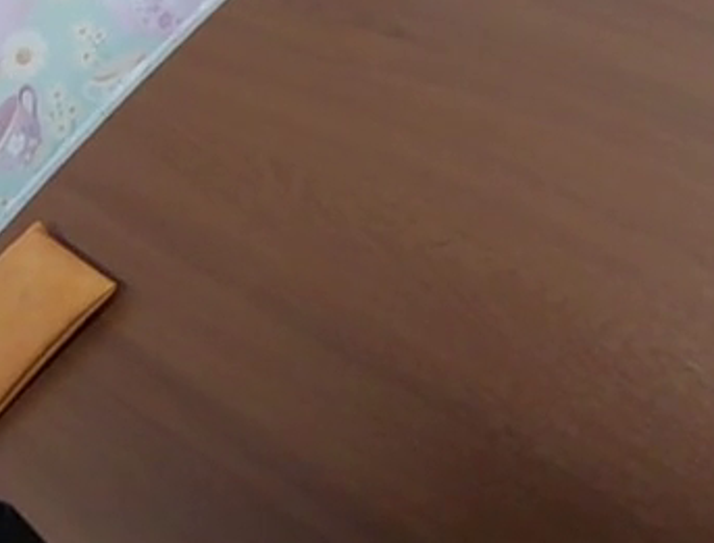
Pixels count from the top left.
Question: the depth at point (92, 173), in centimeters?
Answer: about 55.7 centimeters

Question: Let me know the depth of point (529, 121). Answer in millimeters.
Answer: about 488 millimeters

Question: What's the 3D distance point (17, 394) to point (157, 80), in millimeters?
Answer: about 253 millimeters

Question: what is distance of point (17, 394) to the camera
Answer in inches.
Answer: about 18.1 inches

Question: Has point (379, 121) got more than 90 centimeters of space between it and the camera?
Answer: no

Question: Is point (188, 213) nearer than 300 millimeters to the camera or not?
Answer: no

